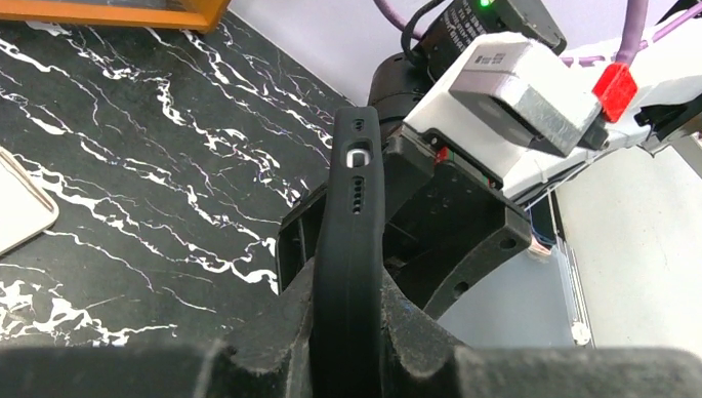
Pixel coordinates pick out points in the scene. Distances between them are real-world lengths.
| dist the point at column 668, row 214 to the point at column 95, row 104 | 291.6 centimeters. |
| deeper of the point at column 215, row 13 and the point at column 668, row 214 | The point at column 668, row 214. |
| estimated 3D distance, the point at column 459, row 362 to the point at column 212, row 315 | 40.9 centimeters. |
| farther from camera (the point at column 197, row 356 vs the point at column 74, row 226) | The point at column 74, row 226. |
| the point at column 459, row 362 depth | 3.3 centimeters. |
| measured depth of the point at column 95, row 104 | 44.3 centimeters. |
| the point at column 212, row 315 distance from viewpoint | 40.7 centimeters. |
